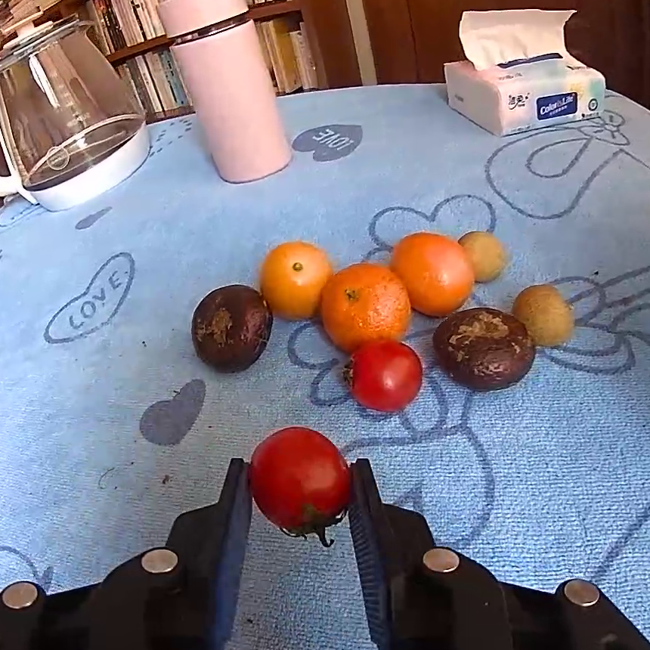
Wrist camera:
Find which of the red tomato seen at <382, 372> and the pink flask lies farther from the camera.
The farther one is the pink flask.

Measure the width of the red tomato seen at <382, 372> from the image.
Roughly 0.030 m.

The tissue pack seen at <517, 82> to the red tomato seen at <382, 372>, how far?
approx 0.292 m

